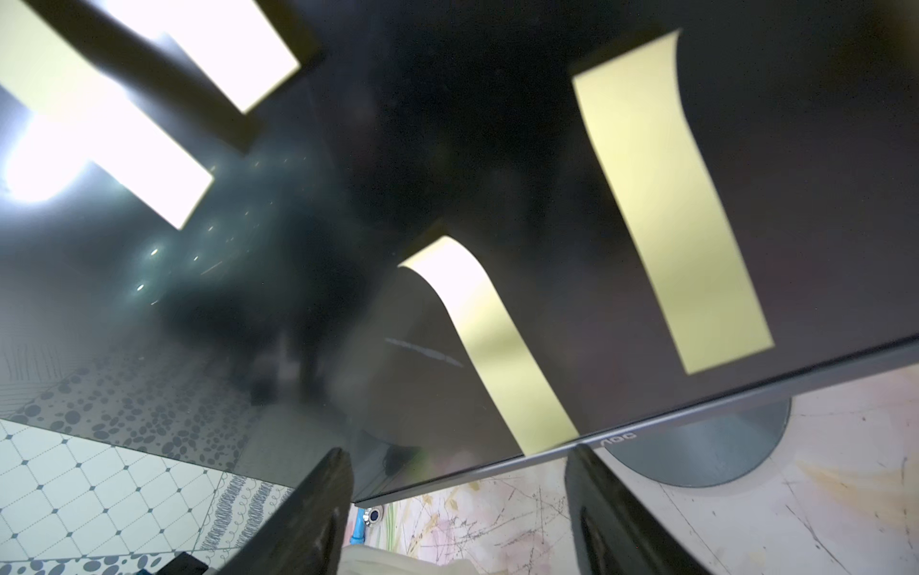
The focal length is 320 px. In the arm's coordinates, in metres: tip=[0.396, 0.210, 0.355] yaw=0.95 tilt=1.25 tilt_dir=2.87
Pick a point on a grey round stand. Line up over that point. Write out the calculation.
Grey round stand: at (710, 452)
Going straight down, the gripper lands at: (731, 516)
Gap right in the picture ≈ 0.005 m, after correcting for the viewing angle (in raw pixels, the point is left of the landing spot)
Gap up in the picture ≈ 0.047 m
Picture right, in the arm's axes = (cos(yaw), sin(yaw)) = (cos(0.95), sin(0.95)) = (0.582, 0.813)
Picture up, in the arm's axes = (-sin(yaw), cos(yaw)) = (-0.813, 0.582)
Move = gap right × picture right + gap up × picture up = 0.005 × (0.582, 0.813) + 0.047 × (-0.813, 0.582) = (-0.035, 0.031) m
Target = tip + move = (0.396, 0.210) + (-0.035, 0.031) = (0.361, 0.241) m
Distance to move = √((-0.035)² + 0.031²) = 0.047 m
Already lined up (within 0.02 m)? 0.047 ≥ 0.02, so no
